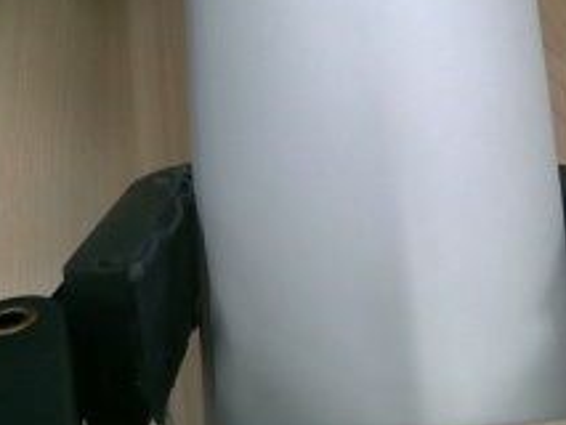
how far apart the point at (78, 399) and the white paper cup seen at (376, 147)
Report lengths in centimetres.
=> 4.4 centimetres
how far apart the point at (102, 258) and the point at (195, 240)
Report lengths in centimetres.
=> 2.0 centimetres
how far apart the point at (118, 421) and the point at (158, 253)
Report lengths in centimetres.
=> 2.1 centimetres
